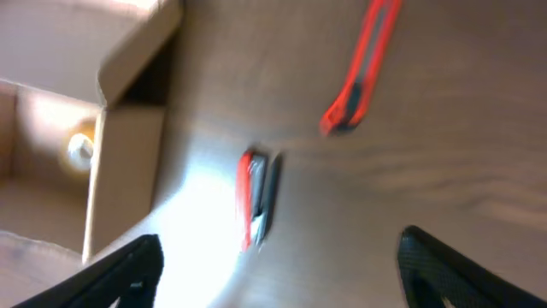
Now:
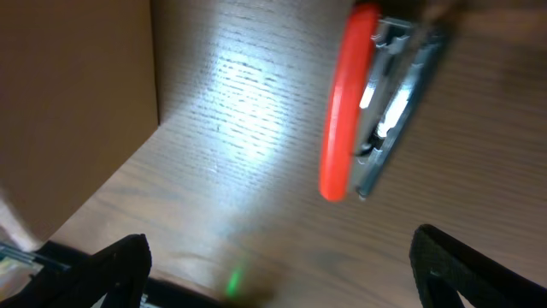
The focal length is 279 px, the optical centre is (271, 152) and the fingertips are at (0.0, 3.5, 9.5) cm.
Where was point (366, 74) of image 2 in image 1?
[248, 182]
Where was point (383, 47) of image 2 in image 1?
[252, 171]
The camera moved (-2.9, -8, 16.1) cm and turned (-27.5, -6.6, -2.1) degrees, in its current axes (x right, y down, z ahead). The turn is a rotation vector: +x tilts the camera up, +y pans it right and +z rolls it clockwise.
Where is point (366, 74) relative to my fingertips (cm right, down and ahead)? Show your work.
In image 1: (248, 182)
Lens distortion: small
With the camera's turn undone = (248, 182) rotated by (27.5, 6.6, 2.1) degrees = (282, 43)
Shift in x = 282 - 366 = -84 px
Pixels from centre = 282 - 271 = 11 px
Depth = (focal length × move right - pixels from centre × move ahead) / shift = (279 × (-2.9) - 11 × 16.1) / (-84) = (-809.1 - 177.1) / (-84) = -986.2 / (-84) = 11.7 cm
Right of the camera = (x - centre x) × depth / focal length = (366 - 271) × 11.7 / 279 = 4.0 cm
Down from the camera = (y - centre y) × depth / focal length = (74 - 152) × 11.7 / 279 = -3.3 cm
From the fingertips = (right, down, depth) - fingertips = (4.0, -3.3, 11.7) - (0.0, 3.5, 9.5) = (4.0, -6.8, 2.2) cm
Between the fingers? no
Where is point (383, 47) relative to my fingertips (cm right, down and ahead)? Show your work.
In image 1: (252, 171)
Lens distortion: small
With the camera's turn undone = (252, 171) rotated by (27.5, 6.6, 2.1) degrees = (286, 30)
Shift in x = 286 - 383 = -97 px
Pixels from centre = 286 - 271 = 15 px
Depth = (focal length × move right - pixels from centre × move ahead) / shift = (279 × (-2.9) - 15 × 16.1) / (-97) = (-809.1 - 241.5) / (-97) = -1050.6 / (-97) = 10.8 cm
Right of the camera = (x - centre x) × depth / focal length = (383 - 271) × 10.8 / 279 = 4.3 cm
Down from the camera = (y - centre y) × depth / focal length = (47 - 152) × 10.8 / 279 = -4.1 cm
From the fingertips = (right, down, depth) - fingertips = (4.3, -4.1, 10.8) - (0.0, 3.5, 9.5) = (4.3, -7.6, 1.3) cm
Between the fingers? no
